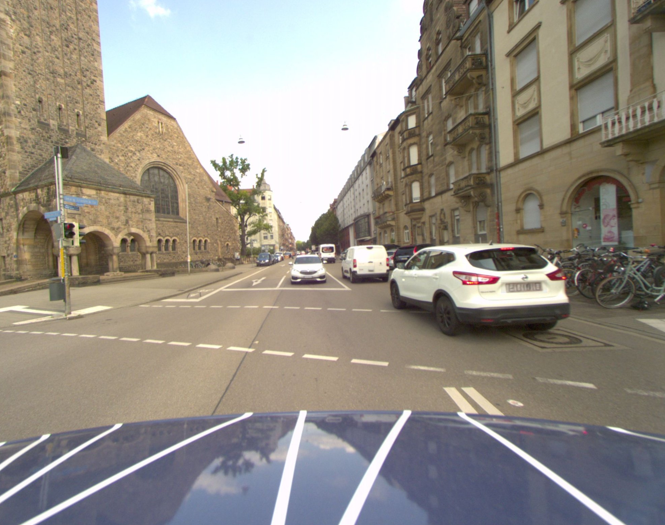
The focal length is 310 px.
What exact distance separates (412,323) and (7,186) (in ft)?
92.4

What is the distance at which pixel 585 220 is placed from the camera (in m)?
14.8

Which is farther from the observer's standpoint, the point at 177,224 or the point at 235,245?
the point at 235,245

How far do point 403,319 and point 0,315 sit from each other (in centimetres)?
1442

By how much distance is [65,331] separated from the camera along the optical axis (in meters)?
7.81

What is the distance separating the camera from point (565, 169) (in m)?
14.5

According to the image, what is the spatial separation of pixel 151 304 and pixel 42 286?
10.6 meters

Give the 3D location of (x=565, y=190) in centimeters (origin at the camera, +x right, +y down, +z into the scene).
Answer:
(1015, -319, 1459)

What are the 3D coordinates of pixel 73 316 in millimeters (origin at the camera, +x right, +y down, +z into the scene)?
(-9174, 1925, 10056)

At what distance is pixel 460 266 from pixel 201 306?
30.3 feet

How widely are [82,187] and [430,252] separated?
22014 millimetres

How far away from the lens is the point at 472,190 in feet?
65.5

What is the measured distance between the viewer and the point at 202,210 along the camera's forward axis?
1526 inches

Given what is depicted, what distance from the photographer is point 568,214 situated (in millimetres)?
14570

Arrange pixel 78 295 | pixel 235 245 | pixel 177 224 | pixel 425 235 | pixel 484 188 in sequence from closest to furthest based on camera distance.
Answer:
pixel 78 295 → pixel 484 188 → pixel 425 235 → pixel 177 224 → pixel 235 245

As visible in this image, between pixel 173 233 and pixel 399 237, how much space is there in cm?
2669

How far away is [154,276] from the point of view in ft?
73.9

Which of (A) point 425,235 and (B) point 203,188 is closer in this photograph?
(A) point 425,235

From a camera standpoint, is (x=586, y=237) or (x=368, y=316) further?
(x=586, y=237)

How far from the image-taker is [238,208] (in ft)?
216

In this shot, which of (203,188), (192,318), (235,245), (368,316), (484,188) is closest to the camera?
(368,316)

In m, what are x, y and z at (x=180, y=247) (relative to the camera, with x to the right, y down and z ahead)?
(-18.25, -1.76, 35.04)

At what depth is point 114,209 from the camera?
2072 centimetres
